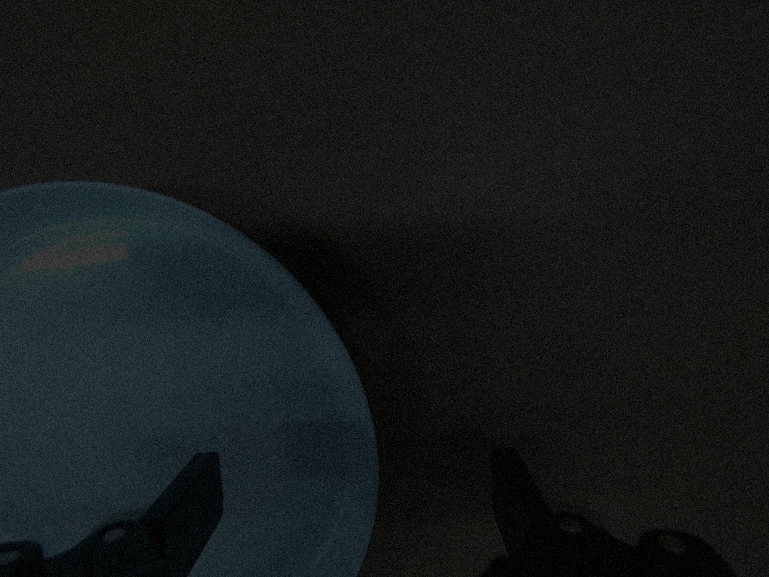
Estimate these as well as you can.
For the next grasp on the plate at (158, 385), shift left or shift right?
Left

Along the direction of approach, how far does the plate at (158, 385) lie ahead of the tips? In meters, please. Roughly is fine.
~0.01 meters

